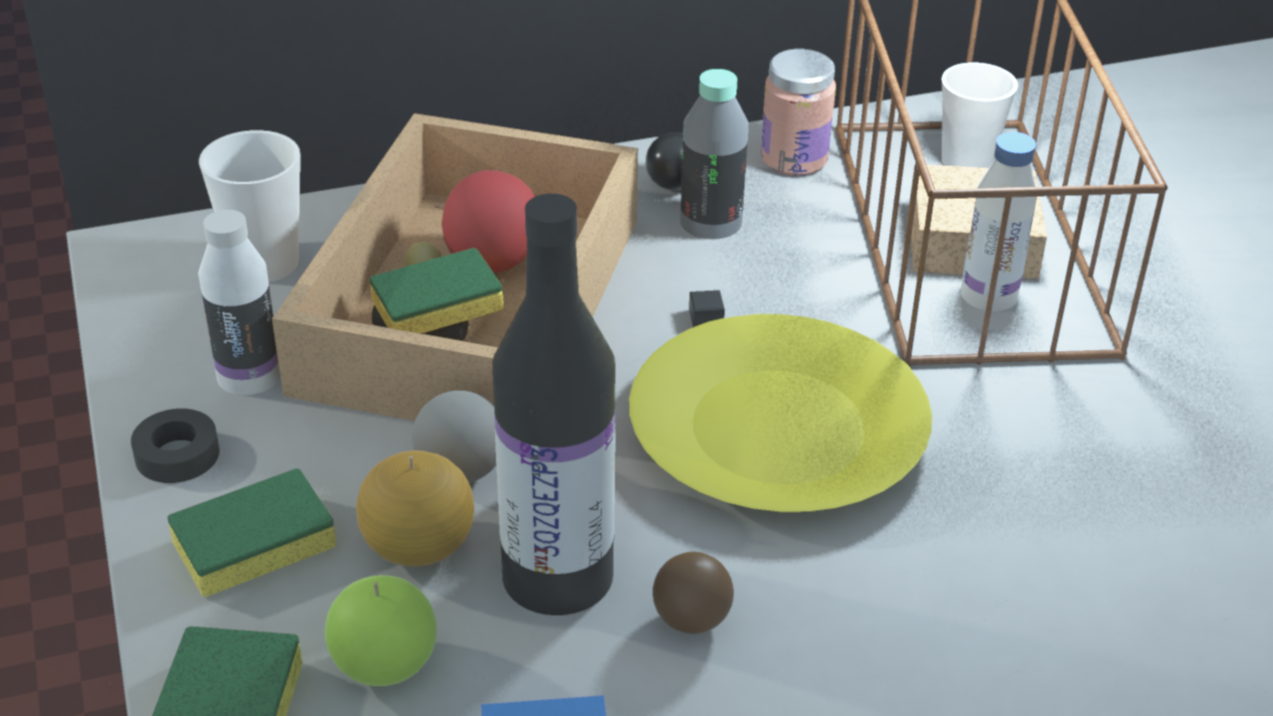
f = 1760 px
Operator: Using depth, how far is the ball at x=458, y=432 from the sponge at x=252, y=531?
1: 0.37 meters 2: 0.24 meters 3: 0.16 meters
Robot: 3: 0.16 meters
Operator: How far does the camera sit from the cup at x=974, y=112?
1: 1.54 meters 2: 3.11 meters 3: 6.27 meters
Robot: 1: 1.54 meters
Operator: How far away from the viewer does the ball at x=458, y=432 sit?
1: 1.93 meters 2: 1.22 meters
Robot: 2: 1.22 meters
